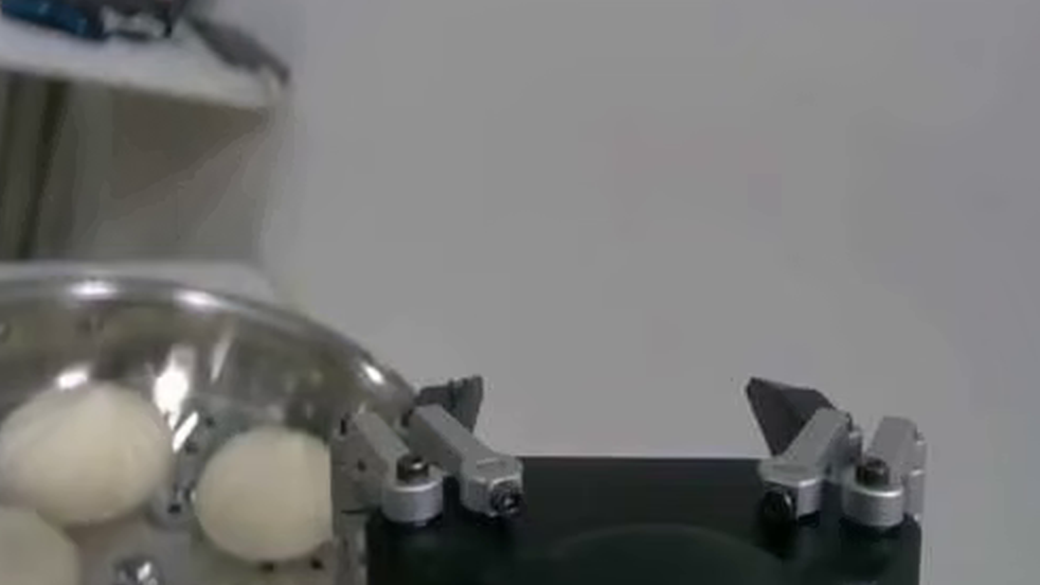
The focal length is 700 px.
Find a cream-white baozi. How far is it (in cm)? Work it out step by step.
Location: (81, 452)
Endpoints: (79, 386), (79, 524)
Apparent size = 524 − 386 = 138 px
True size ≈ 6.6 cm
Depth = focal length × true size ÷ apparent size = 700 × 6.6 ÷ 138 = 33.5 cm
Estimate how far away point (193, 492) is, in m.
0.379
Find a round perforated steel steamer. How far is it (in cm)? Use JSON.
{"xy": [236, 367], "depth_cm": 43.8}
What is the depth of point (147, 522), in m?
0.354
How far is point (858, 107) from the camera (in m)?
0.475
